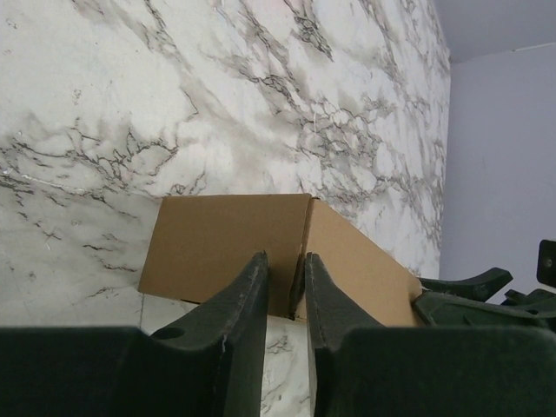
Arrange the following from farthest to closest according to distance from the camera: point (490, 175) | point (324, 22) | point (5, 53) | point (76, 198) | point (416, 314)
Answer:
point (490, 175) > point (324, 22) > point (416, 314) > point (76, 198) > point (5, 53)

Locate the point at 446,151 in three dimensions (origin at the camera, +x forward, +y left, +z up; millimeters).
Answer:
(854, -395, 133)

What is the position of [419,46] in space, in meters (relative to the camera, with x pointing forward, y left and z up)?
(0.628, -0.242, 0.277)

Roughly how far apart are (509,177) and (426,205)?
25.1 centimetres

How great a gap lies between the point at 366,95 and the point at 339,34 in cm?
8.4

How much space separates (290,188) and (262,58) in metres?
0.099

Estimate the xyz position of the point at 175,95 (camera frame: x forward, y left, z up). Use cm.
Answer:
(21.1, 5.6, 6.2)

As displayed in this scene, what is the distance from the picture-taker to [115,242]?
0.600 feet

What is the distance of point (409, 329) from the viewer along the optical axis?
0.032 m

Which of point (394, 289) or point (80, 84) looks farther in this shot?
point (394, 289)

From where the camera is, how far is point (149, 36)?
0.197 meters

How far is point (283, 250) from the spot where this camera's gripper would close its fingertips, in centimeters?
0.5

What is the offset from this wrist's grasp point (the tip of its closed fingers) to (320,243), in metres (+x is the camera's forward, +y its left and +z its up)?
(0.008, -0.015, 0.006)

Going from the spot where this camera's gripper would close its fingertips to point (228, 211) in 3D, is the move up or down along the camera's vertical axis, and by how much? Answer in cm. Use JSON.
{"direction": "up", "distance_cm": 1.9}

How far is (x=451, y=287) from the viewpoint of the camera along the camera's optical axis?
31.8 centimetres

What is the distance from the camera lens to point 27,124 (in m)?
0.153

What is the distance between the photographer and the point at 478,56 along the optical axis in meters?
0.861

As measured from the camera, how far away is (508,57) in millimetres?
826

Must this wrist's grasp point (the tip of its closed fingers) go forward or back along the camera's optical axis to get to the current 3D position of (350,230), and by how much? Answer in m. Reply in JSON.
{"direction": "forward", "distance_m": 0.033}

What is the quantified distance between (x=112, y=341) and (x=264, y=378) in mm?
271

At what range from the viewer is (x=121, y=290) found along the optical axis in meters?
0.186

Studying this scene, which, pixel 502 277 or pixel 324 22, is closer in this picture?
pixel 502 277

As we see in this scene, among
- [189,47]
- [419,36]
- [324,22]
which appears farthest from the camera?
[419,36]

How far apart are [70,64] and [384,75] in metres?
0.405

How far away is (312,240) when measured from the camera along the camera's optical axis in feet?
0.502

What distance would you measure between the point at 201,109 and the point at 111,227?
87 mm
